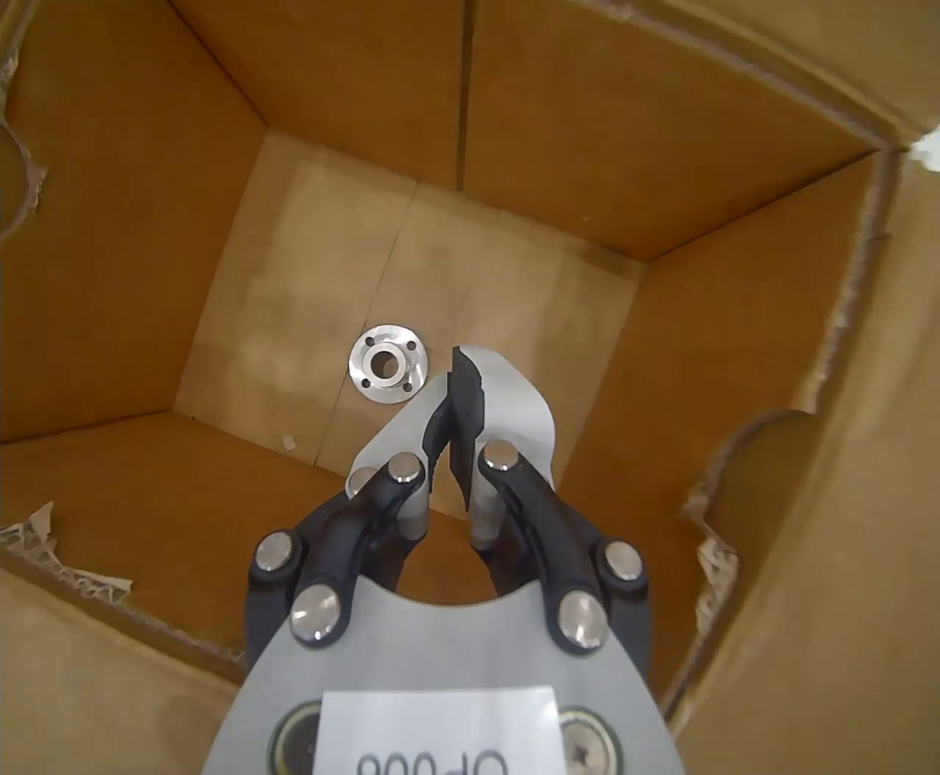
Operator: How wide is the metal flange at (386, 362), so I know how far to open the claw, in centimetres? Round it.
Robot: Roughly 5 centimetres.
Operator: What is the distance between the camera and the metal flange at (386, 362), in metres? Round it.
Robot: Around 0.25 metres.
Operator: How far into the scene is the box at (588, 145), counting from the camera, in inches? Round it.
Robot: Estimated at 6 inches.
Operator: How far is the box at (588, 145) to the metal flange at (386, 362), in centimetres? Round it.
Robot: About 17 centimetres, straight-line.
